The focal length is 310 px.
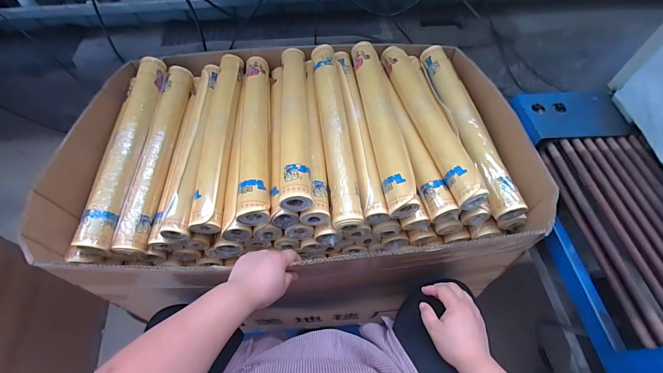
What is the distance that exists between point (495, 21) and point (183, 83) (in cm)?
140.3

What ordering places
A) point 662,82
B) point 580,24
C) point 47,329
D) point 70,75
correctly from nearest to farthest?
point 662,82 < point 47,329 < point 70,75 < point 580,24

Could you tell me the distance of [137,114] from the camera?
2.417ft

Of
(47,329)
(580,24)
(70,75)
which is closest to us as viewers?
(47,329)

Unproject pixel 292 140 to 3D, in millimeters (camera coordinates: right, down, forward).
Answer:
(-83, -98, 654)

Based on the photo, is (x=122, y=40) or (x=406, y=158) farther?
(x=122, y=40)

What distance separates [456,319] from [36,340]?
114.8 centimetres

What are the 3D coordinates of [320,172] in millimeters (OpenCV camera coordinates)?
(-24, -30, 682)

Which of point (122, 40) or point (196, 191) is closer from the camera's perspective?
point (196, 191)

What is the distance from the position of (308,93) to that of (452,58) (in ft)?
1.406

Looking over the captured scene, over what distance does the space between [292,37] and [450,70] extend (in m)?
0.847

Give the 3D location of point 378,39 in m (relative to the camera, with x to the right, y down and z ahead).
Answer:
(0.223, -0.697, 1.454)

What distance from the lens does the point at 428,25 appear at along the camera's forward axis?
4.671ft

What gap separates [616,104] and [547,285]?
1.585 feet

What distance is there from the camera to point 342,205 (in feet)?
2.075

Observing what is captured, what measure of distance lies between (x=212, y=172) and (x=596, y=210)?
0.768 metres

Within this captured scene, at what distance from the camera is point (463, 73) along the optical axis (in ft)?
2.841

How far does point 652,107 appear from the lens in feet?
2.053

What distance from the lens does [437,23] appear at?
4.649 feet

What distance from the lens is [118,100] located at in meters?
0.800

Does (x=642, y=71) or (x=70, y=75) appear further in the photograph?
(x=70, y=75)

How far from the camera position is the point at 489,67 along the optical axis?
1.576 metres

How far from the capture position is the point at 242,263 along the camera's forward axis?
49.8 cm
